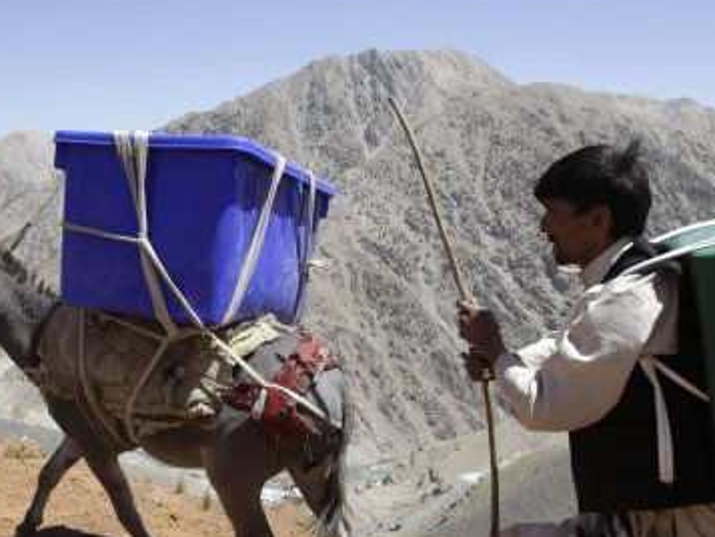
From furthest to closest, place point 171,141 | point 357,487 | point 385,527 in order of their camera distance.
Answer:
point 357,487 → point 385,527 → point 171,141

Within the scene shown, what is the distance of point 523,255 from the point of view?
52416 millimetres

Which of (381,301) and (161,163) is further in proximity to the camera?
(381,301)

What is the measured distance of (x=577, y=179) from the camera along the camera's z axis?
3.01 metres

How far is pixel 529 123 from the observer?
191 feet

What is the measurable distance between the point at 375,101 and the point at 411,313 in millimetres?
32627

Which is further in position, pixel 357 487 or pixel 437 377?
pixel 437 377

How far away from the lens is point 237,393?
13.8 ft

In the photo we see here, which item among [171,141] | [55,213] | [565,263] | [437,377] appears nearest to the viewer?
[565,263]

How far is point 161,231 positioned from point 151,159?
1.11ft

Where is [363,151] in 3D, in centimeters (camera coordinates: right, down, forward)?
(25, -896, 6713)

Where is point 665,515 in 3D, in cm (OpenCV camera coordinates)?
(114, 93, 313)

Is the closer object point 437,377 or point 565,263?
point 565,263

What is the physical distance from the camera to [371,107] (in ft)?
240

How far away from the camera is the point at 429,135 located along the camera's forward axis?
2338 inches

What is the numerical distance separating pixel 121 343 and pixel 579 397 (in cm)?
253

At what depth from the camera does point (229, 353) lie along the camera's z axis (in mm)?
4170

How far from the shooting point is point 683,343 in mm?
2838

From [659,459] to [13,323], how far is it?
12.3ft

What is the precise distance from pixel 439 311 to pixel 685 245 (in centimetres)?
4509

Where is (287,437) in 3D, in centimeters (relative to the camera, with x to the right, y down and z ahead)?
(-37, 88, 423)

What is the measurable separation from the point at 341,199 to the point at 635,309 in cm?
5059

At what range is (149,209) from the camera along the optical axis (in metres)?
3.98
